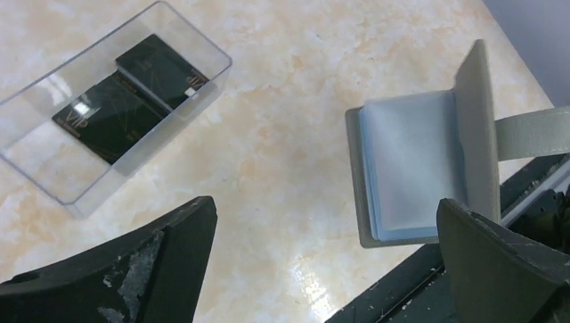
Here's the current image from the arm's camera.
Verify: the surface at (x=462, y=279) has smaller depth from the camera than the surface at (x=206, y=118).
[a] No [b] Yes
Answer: b
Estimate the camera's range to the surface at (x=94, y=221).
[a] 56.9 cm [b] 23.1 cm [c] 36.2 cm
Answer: c
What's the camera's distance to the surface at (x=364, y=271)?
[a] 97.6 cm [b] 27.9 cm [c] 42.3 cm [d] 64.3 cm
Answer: c
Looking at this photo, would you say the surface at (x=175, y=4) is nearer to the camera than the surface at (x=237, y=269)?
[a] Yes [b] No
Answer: b
